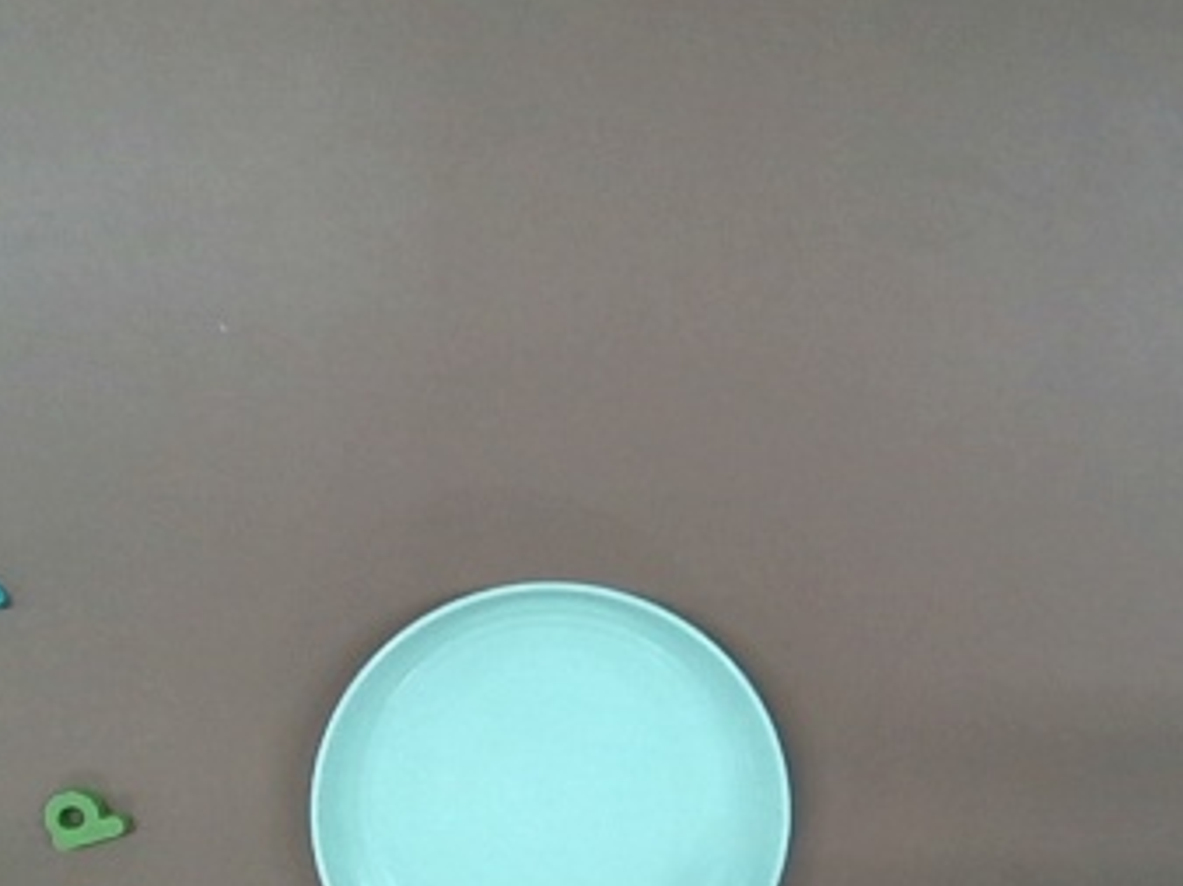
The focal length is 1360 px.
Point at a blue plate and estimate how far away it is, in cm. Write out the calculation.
Position in the image: (551, 779)
Edges: (313, 814), (789, 814)
Size in pixels = 789 - 313 = 476 px
True size ~ 19.8 cm
Depth = focal length * true size / size in pixels = 1360 * 19.8 / 476 = 56.6 cm
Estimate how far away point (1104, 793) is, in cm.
58.8
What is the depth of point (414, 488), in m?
0.564
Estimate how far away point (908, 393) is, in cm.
55.9
